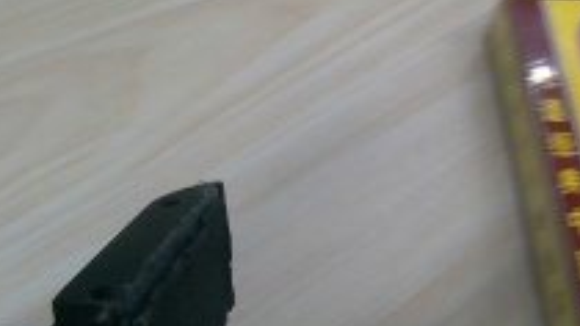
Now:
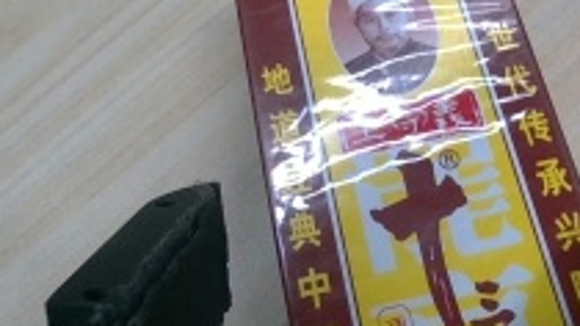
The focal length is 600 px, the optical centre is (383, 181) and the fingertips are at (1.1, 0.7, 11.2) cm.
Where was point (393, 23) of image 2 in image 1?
out of view
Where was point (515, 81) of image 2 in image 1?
out of view
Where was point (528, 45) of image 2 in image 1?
out of view
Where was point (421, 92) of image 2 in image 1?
out of view
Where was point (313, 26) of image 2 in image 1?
[567, 45]
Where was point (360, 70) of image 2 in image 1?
out of view
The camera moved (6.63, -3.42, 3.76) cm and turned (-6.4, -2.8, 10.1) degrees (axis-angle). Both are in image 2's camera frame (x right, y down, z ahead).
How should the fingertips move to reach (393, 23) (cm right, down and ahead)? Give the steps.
Match in image 1: out of view, so can't triangulate
Estimated depth ~ 12.4 cm
Right of the camera = (x - centre x) * depth / focal length = (393 - 383) * 12.4 / 600 = 0.2 cm
Down from the camera = (y - centre y) * depth / focal length = (23 - 181) * 12.4 / 600 = -3.3 cm
From the fingertips = (right, down, depth) - fingertips = (0.2, -3.3, 12.4) - (1.1, 0.7, 11.2) = (-0.9, -4.0, 1.2) cm
Would closing now pinch that exact spot? no
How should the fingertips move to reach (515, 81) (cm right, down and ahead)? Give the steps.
Match in image 1: out of view, so can't triangulate
Estimated depth ~ 11.9 cm
Right of the camera = (x - centre x) * depth / focal length = (515 - 383) * 11.9 / 600 = 2.6 cm
Down from the camera = (y - centre y) * depth / focal length = (81 - 181) * 11.9 / 600 = -2.0 cm
From the fingertips = (right, down, depth) - fingertips = (2.6, -2.0, 11.9) - (1.1, 0.7, 11.2) = (1.5, -2.7, 0.7) cm
Would closing now pinch that exact spot? no
